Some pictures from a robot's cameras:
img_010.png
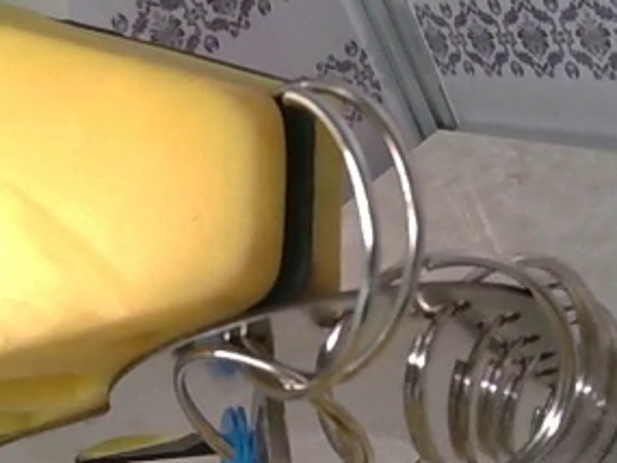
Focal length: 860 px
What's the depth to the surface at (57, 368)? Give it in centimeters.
6.8 cm
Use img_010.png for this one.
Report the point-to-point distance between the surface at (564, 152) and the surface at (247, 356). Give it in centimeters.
63.4 cm
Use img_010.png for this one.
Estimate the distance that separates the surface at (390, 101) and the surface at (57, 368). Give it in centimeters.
79.4 cm
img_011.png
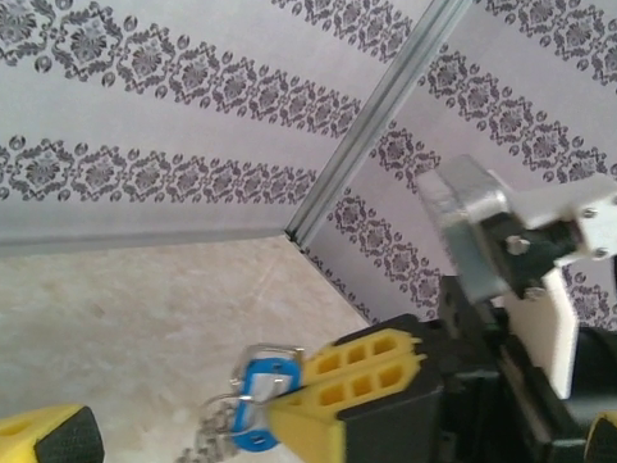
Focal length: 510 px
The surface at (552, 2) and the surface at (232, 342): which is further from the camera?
the surface at (552, 2)
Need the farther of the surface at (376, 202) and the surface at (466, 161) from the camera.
the surface at (376, 202)
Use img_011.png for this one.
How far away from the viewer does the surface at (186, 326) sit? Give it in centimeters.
53.1 cm
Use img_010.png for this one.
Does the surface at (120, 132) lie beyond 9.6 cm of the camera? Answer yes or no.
no
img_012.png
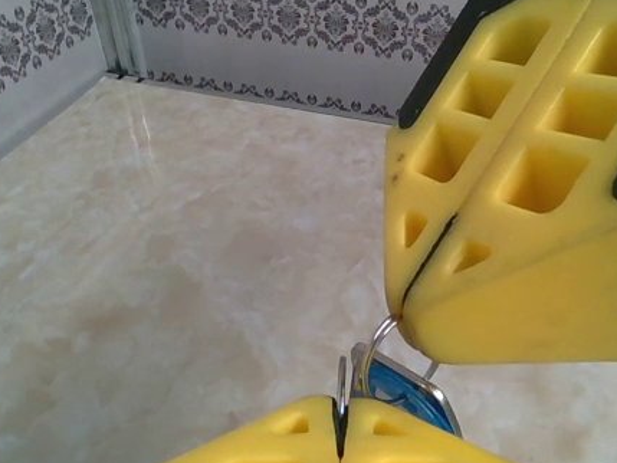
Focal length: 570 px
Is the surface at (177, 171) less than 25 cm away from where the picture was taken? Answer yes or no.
no
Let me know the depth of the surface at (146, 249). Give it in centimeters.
48.2 cm
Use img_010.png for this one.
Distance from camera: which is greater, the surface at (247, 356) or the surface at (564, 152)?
the surface at (564, 152)
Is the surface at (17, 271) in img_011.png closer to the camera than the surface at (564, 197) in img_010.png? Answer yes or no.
yes
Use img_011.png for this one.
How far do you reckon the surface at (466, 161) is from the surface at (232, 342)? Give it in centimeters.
41.8 cm
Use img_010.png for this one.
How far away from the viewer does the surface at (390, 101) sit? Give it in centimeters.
84.4 cm
